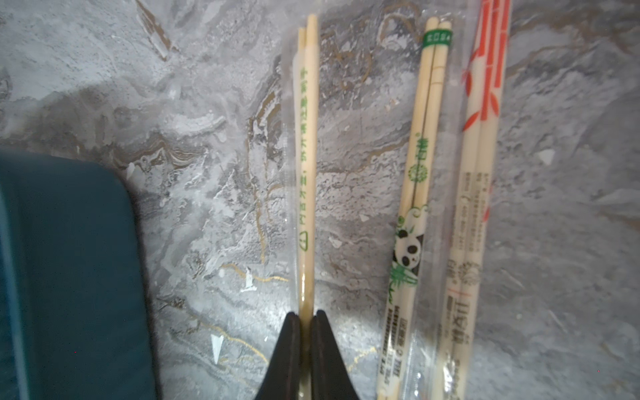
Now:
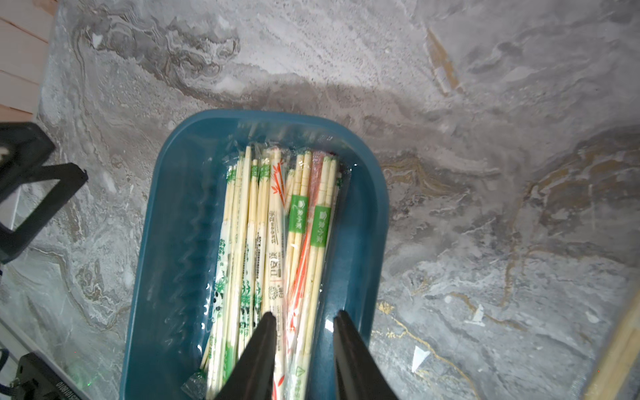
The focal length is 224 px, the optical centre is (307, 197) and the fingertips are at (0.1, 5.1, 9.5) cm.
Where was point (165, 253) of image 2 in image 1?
out of view
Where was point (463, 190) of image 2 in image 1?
[203, 152]
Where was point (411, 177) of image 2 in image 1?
[162, 156]
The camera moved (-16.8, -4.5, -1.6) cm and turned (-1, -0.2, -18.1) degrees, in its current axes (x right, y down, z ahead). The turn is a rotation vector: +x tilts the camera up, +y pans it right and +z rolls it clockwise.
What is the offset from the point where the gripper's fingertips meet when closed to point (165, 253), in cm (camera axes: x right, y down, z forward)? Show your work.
Match in image 1: out of view, so can't triangulate
Depth by eye: about 17.8 cm
Right of the camera: about -11.3 cm
Down from the camera: about 4.2 cm
Offset = (right, down, depth) - fingertips = (-11.3, 4.2, 17.8) - (0.1, 5.1, 9.5) = (-11.4, -0.9, 8.3) cm
Between the fingers? no
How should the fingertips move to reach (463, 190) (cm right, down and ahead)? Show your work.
Match in image 1: (203, 152)
Lens distortion: small
Without the rotation = (203, 152) rotated by (1, 0.2, 18.1) degrees = (223, 118)
Shift in x = 223 - 463 = -240 px
Pixels from centre = 223 - 307 = -84 px
Depth = (focal length * move right - pixels from centre * move ahead) / shift = (224 * (-16.8) - (-84) * (-1.6)) / (-240) = (-3763.2 - 134.4) / (-240) = -3897.6 / (-240) = 16.2 cm
Right of the camera = (x - centre x) * depth / focal length = (463 - 307) * 16.2 / 224 = 11.3 cm
Down from the camera = (y - centre y) * depth / focal length = (190 - 197) * 16.2 / 224 = -0.5 cm
Offset = (right, down, depth) - fingertips = (11.3, -0.5, 16.2) - (0.1, 5.1, 9.5) = (11.2, -5.6, 6.7) cm
Between the fingers? no
